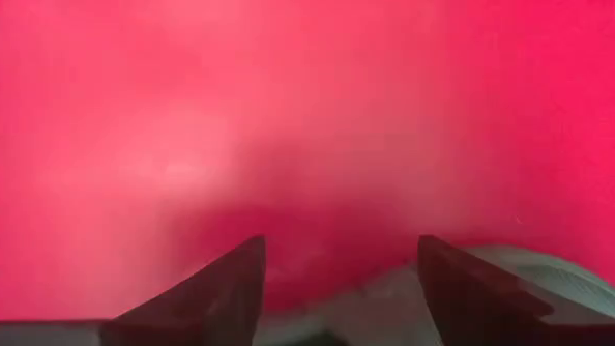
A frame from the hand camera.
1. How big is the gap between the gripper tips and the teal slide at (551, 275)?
Approx. 0.107 m
